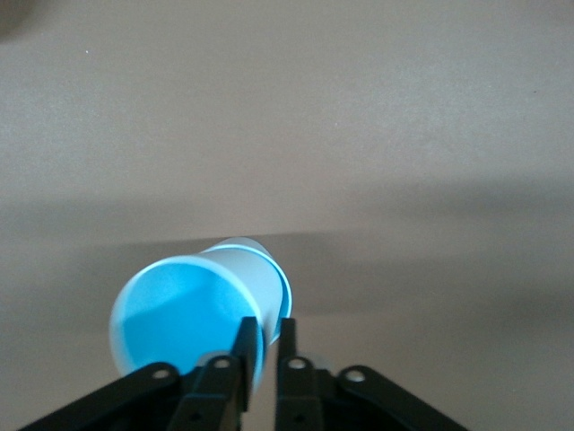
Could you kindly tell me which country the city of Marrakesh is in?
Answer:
Marrakesh is in Morocco.
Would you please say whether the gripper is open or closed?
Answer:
Nearly closed
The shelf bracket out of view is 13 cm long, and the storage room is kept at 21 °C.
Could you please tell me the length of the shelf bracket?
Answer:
The shelf bracket is 13 cm long.
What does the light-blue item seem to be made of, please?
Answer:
Plastic
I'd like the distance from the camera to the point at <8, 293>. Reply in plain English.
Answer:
The range from the camera to the point at <8, 293> is 29.2 cm.
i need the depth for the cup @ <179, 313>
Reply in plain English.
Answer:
The cup @ <179, 313> sits 20.4 cm from the camera.
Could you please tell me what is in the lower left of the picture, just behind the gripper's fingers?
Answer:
Blue cups, seemingly stacked
